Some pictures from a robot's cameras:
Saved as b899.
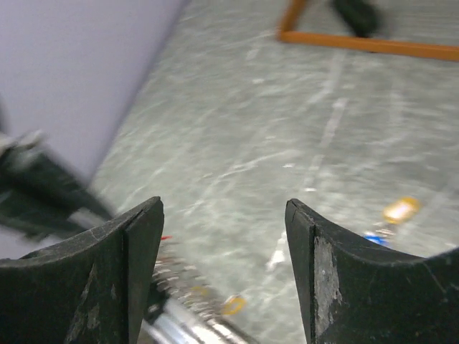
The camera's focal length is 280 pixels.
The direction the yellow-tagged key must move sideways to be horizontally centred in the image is left.
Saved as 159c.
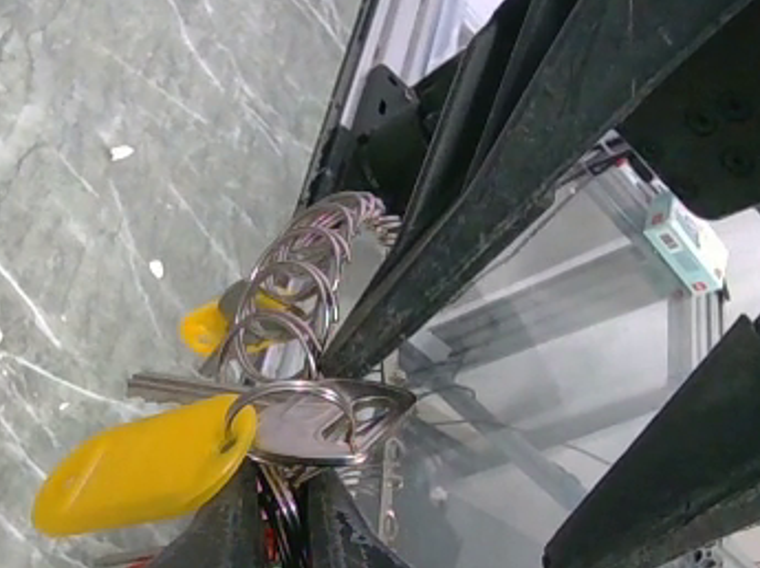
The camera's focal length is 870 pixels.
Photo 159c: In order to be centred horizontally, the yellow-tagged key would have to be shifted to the right.
